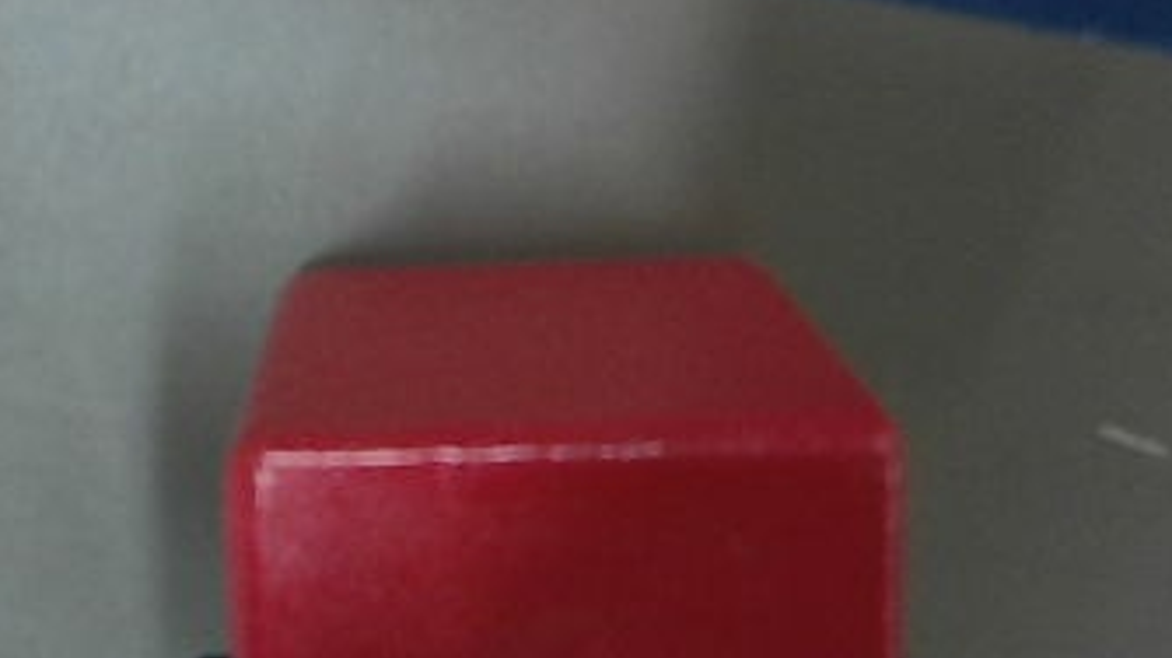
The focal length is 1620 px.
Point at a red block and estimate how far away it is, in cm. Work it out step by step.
Pixel: (565, 512)
Edges: (236, 626), (897, 626)
Size in the image = 897 - 236 = 661 px
Actual size ≈ 4.9 cm
Distance from the camera = focal length · actual size / size in the image = 1620 · 4.9 / 661 = 12.0 cm
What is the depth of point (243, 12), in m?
0.16
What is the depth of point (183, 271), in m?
0.16
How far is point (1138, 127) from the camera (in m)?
0.16
